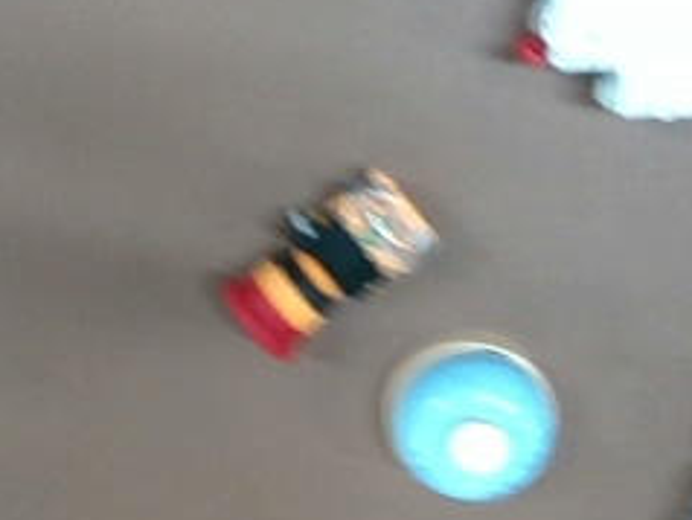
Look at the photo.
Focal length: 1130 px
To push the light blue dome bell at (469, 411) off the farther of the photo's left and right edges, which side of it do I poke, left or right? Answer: Right.
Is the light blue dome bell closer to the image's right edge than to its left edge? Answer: Yes.
